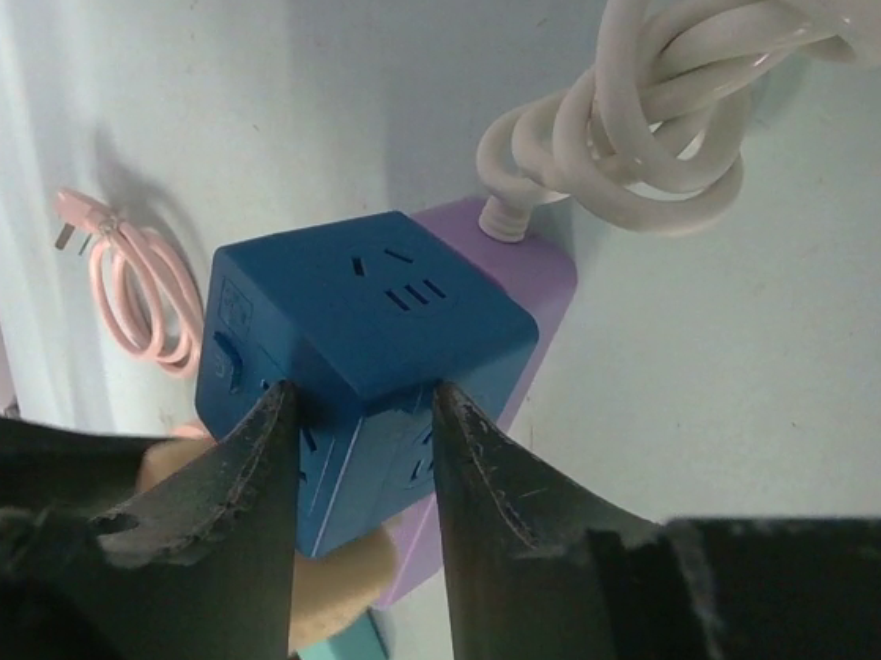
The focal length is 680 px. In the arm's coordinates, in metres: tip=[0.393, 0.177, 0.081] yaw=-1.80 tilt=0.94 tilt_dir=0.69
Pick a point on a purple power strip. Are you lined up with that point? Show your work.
Purple power strip: pixel (541, 292)
Spot straight below the gripper: (369, 397)
Error right in the picture: about 0.002 m
Error up in the picture: about 0.010 m
Picture right, in the arm's axes = (cos(yaw), sin(yaw)) = (cos(-1.80), sin(-1.80)) = (-0.227, -0.974)
Picture up, in the arm's axes = (-sin(yaw), cos(yaw)) = (0.974, -0.227)
Move = error right * picture right + error up * picture up = 0.002 * (-0.227, -0.974) + 0.010 * (0.974, -0.227) = (0.009, -0.004) m
Target = tip + move = (0.393, 0.177) + (0.009, -0.004) = (0.402, 0.173) m
Length of the move = sqrt(0.009^2 + (-0.004)^2) = 0.010 m
Lined up (within 0.02 m)? 0.010 < 0.02, so yes
